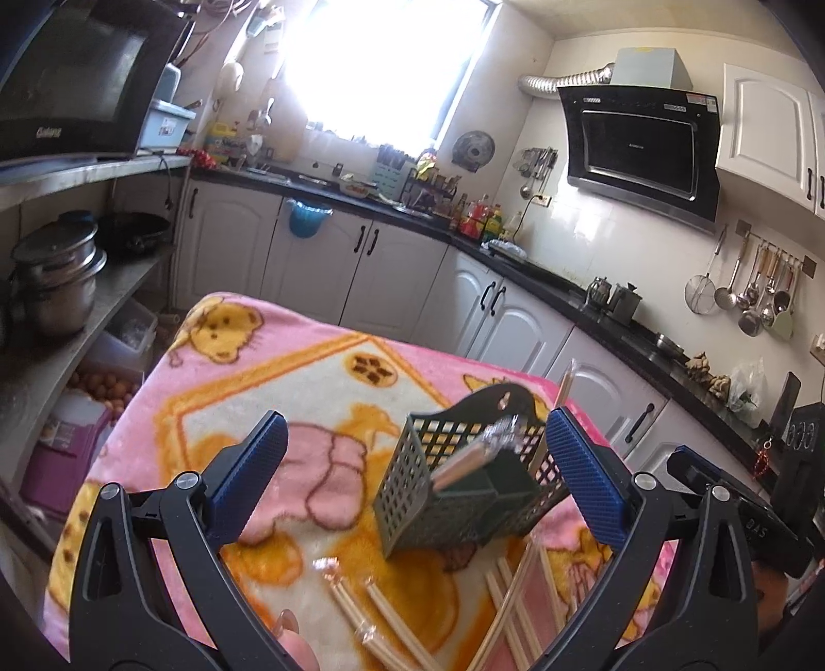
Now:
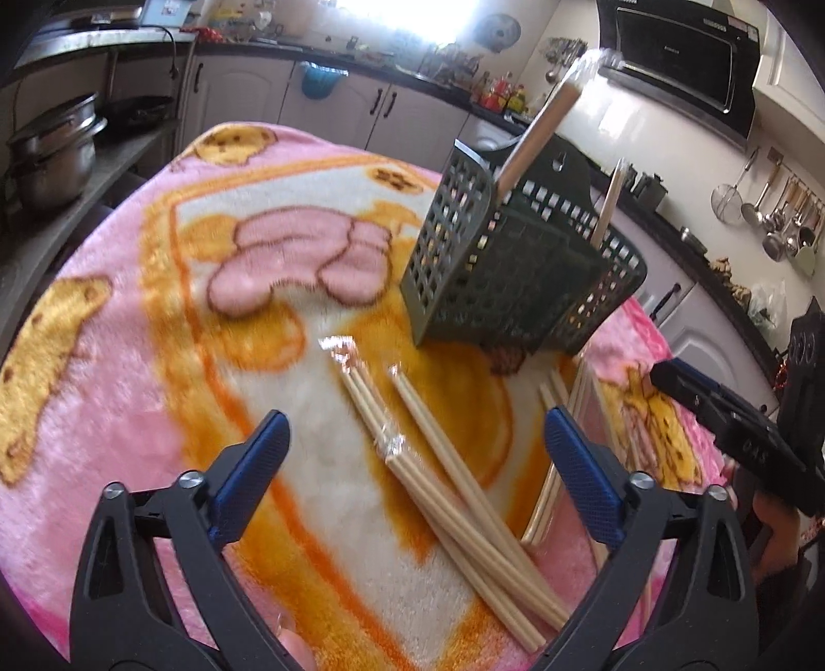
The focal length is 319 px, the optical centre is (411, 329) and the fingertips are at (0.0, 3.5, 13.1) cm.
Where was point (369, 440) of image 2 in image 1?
[352, 630]
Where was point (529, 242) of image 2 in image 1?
[464, 502]
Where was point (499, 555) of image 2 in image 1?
out of view
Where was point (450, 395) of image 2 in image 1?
[410, 594]
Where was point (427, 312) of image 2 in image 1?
[392, 540]
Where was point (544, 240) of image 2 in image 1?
[476, 498]
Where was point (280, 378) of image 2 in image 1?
[289, 590]
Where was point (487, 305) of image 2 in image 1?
[438, 531]
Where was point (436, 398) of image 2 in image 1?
[399, 597]
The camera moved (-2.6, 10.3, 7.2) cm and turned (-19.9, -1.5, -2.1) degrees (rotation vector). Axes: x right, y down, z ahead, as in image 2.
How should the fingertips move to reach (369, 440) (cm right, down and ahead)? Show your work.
In image 1: (352, 630)
Lens distortion: too large to triangulate
Depth ≈ 15.4 cm
Right of the camera ≈ -2.2 cm
Down from the camera ≈ 5.6 cm
From the fingertips = (right, down, depth) - fingertips = (-2.2, 5.6, 15.4) - (0.0, 3.5, 13.1) = (-2.2, 2.1, 2.3) cm
Between the fingers? no
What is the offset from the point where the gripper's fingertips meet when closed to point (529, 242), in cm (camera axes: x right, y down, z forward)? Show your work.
In image 1: (464, 502)
Lens distortion: too large to triangulate
Depth ≈ 17.1 cm
Right of the camera ≈ 6.8 cm
Down from the camera ≈ -5.0 cm
From the fingertips = (right, down, depth) - fingertips = (6.8, -5.0, 17.1) - (0.0, 3.5, 13.1) = (6.8, -8.5, 4.0) cm
Between the fingers? no
